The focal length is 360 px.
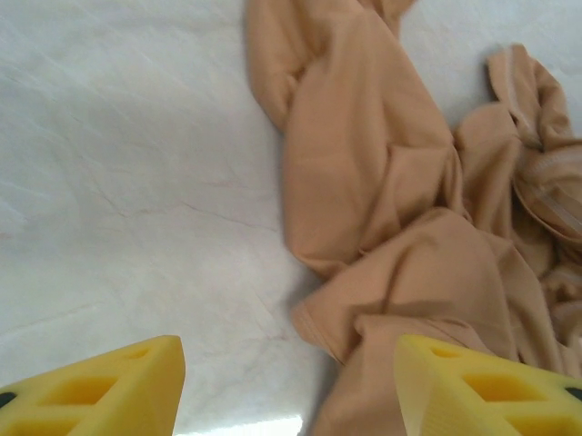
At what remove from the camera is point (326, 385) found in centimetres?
22.4

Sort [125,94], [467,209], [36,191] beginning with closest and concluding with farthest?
1. [36,191]
2. [125,94]
3. [467,209]

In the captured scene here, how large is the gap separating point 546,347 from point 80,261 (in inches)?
11.31

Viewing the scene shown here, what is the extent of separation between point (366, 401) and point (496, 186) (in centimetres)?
16.5

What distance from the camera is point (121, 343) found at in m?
0.195

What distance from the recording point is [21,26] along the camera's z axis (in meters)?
0.202

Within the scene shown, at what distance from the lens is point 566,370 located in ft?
0.768

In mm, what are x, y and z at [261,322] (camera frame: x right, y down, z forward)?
(-15, 63, 218)

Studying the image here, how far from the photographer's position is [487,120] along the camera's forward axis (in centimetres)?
25.0

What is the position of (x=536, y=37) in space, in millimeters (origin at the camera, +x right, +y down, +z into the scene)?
(230, -167, 324)

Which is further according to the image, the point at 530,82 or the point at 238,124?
the point at 530,82

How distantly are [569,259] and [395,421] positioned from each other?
179 millimetres

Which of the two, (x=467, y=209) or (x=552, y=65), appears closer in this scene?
(x=467, y=209)

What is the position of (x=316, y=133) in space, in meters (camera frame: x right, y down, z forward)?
(0.019, -0.053, 0.221)

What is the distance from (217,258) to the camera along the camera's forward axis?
0.708ft

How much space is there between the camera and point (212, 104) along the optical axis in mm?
228

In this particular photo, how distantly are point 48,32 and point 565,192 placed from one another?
341 millimetres

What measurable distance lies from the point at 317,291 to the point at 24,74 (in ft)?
0.680

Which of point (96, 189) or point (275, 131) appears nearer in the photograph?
point (96, 189)

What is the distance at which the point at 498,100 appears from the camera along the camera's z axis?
29.9 cm

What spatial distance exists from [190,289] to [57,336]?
0.072 metres

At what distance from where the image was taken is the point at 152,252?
0.674 feet

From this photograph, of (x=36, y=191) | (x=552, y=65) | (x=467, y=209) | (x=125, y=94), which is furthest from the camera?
(x=552, y=65)
